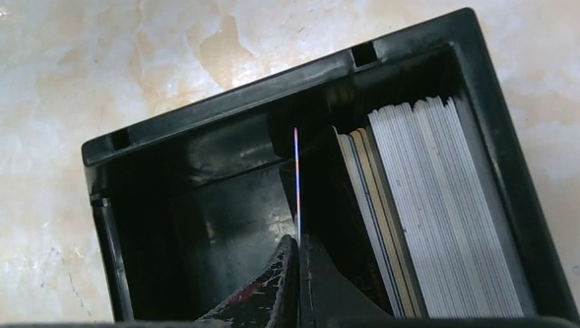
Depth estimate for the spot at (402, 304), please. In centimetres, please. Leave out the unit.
14.9
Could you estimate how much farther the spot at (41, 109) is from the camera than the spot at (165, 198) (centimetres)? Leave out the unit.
4.1
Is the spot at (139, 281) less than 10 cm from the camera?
nope
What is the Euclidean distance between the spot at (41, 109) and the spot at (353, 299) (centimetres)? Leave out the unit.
25.1
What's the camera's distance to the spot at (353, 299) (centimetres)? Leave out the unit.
8.7
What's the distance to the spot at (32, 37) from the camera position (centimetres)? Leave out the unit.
27.7
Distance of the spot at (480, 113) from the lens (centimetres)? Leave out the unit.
12.2
